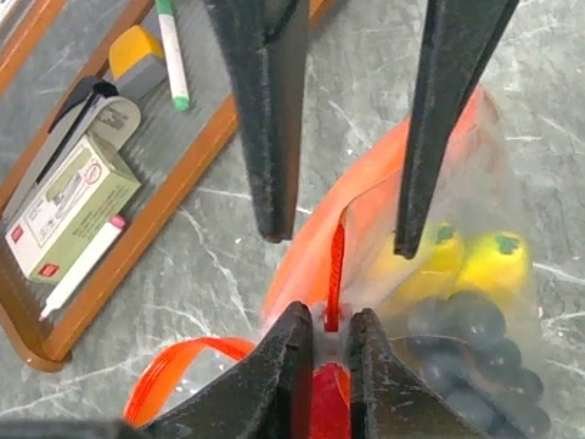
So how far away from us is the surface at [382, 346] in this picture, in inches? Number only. 4.5
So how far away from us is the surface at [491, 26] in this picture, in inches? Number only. 4.3
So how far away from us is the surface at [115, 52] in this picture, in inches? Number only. 21.7
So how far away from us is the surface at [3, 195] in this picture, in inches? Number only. 23.9
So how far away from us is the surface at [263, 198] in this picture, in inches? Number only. 5.3
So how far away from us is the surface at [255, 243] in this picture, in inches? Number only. 18.3
